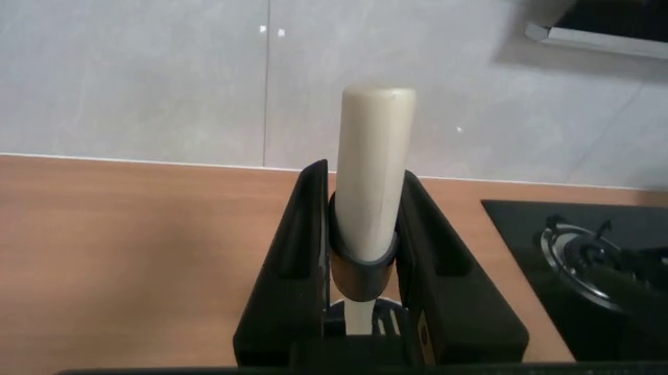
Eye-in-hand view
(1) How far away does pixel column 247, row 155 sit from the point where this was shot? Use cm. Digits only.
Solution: 56.6
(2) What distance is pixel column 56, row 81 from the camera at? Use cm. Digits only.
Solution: 44.9
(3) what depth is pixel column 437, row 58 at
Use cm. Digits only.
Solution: 48.2
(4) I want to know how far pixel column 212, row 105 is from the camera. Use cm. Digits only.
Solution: 49.6
